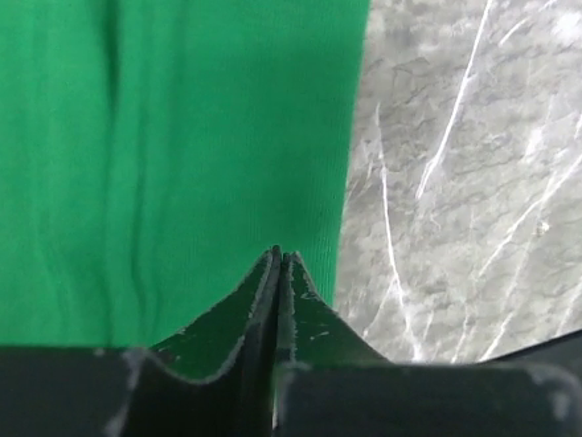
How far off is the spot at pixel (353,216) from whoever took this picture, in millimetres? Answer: 228 mm or so.
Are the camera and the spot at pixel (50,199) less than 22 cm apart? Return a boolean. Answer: True
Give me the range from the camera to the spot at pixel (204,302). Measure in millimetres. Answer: Depth: 209 mm.
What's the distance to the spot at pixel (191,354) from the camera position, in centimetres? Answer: It's roughly 7.7 cm from the lens.
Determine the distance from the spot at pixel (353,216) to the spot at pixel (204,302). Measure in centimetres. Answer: Close to 7.3 cm.
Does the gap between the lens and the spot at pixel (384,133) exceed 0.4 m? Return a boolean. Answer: False
